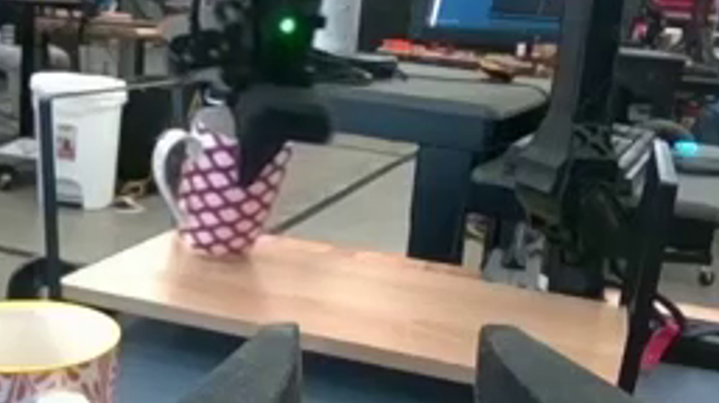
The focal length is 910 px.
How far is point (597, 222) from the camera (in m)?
0.738
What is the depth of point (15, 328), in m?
0.405
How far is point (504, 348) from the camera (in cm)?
9.7
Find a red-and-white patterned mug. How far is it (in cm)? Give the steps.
Location: (219, 208)
Opposite edges: (156, 180), (273, 206)
Size in the image = √((273 - 156)² + (206 - 180)²) = 120 px
True size ≈ 10.0 cm
Depth = focal length × true size / size in the image = 910 × 10.0 / 120 = 75.8 cm
